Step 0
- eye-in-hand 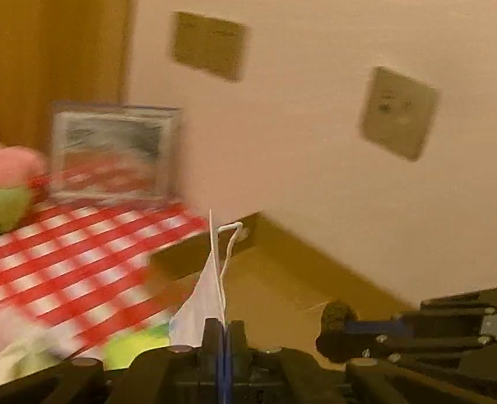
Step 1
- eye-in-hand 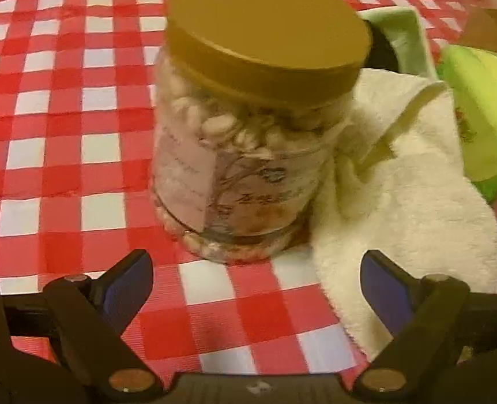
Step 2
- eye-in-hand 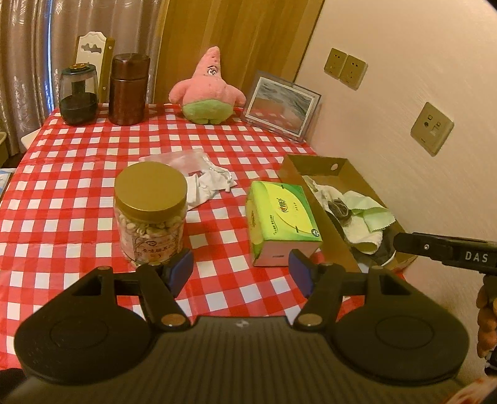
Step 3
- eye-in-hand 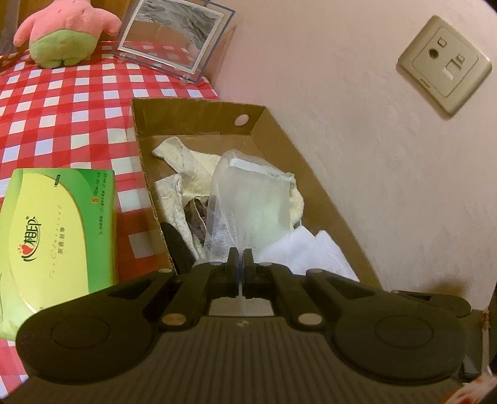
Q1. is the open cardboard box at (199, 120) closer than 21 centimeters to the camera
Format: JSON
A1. {"result": false}

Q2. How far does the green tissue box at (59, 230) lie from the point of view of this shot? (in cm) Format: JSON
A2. {"result_cm": 11.1}

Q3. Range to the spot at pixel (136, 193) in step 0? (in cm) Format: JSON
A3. {"result_cm": 72.3}

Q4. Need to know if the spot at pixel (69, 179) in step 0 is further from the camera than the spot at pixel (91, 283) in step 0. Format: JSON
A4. {"result": true}

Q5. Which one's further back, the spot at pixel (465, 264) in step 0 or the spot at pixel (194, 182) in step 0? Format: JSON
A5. {"result": "spot at pixel (194, 182) in step 0"}

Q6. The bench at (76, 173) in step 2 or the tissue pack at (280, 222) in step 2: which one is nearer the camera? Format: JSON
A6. {"result": "tissue pack"}

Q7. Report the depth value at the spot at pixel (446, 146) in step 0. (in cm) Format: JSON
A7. {"result_cm": 44.4}

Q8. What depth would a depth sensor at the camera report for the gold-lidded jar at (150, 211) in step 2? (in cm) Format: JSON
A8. {"result_cm": 23.7}

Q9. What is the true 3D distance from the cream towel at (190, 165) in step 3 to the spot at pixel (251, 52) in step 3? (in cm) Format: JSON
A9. {"result_cm": 25.9}

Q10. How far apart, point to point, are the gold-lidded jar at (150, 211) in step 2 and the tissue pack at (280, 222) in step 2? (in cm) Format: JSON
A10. {"result_cm": 18.6}

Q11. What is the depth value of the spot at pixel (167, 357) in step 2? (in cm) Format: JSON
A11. {"result_cm": 4.5}

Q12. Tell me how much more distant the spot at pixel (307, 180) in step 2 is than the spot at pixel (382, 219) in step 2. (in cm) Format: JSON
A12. {"result_cm": 15.5}

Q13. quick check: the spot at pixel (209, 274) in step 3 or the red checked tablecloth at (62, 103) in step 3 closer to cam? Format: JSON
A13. {"result": "spot at pixel (209, 274) in step 3"}

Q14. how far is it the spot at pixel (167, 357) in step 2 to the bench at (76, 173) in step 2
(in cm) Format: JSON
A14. {"result_cm": 49.9}

